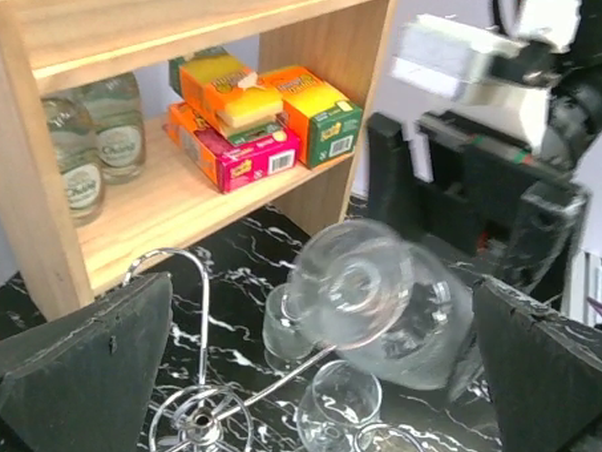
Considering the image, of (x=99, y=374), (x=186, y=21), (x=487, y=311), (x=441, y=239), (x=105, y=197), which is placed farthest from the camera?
(x=105, y=197)

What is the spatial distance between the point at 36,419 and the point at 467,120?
0.223 metres

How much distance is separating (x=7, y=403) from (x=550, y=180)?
214mm

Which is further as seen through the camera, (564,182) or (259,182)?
(259,182)

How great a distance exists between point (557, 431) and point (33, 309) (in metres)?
0.742

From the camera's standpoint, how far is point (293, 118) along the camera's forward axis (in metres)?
0.619

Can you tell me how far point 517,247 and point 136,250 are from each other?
0.393 meters

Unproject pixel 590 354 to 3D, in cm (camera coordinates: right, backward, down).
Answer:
(5.0, -8.6, 2.2)

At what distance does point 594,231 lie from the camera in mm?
879

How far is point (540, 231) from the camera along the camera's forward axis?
0.221 metres

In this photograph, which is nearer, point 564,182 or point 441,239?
point 564,182

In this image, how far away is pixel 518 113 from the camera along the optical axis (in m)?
0.217

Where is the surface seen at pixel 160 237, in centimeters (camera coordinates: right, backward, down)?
(-14.4, -54.0, 1.1)

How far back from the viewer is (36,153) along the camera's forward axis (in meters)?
0.365

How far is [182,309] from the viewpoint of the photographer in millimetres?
736

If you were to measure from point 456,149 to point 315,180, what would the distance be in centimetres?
52.8

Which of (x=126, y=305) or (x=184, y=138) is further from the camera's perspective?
(x=184, y=138)

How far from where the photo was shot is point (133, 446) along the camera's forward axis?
0.405 ft

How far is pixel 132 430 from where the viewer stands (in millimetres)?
123

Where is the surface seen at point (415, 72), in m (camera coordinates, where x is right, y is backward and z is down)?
(0.048, -0.214, -0.064)

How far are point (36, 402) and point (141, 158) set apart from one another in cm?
52.5

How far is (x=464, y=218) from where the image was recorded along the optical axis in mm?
285

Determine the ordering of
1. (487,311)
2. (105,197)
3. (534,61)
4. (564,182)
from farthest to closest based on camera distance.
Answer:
(105,197)
(564,182)
(534,61)
(487,311)
